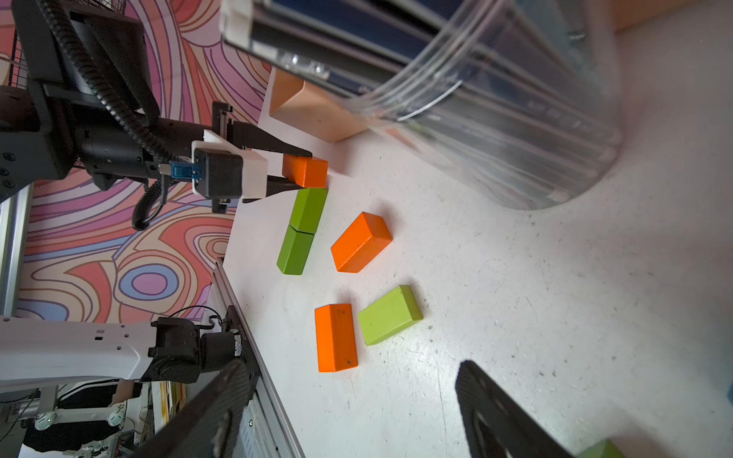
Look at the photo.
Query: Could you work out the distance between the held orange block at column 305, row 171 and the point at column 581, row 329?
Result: 0.256 metres
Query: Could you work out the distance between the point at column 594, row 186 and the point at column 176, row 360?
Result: 0.537 metres
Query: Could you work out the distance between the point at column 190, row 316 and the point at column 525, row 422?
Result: 0.857 metres
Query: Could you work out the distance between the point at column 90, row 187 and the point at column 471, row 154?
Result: 0.747 metres
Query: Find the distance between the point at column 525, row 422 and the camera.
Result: 0.065 metres
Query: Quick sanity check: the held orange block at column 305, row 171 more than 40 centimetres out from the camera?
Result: no
